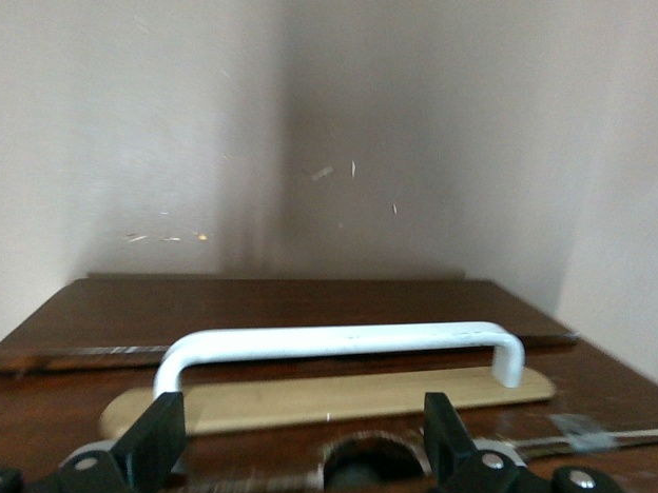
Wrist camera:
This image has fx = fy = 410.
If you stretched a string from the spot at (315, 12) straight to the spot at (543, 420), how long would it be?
Roughly 27.8 cm.

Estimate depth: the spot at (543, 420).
Roughly 18.0 cm.

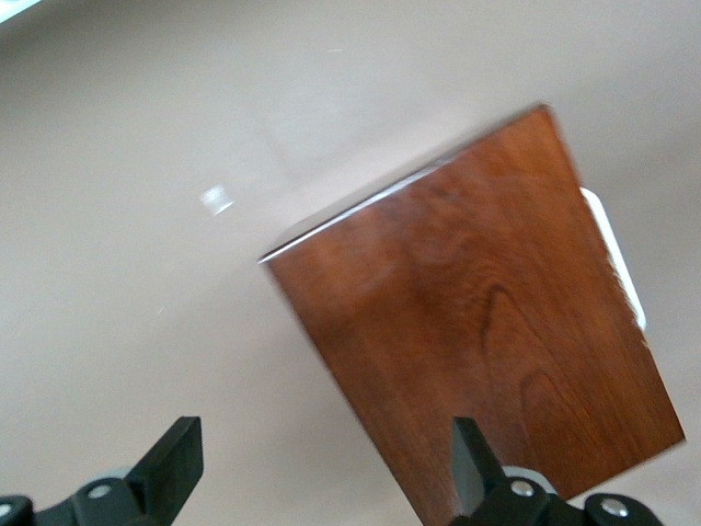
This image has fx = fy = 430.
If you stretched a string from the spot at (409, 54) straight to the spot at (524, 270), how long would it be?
Roughly 31.1 cm.

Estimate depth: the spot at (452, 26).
Roughly 50.3 cm.

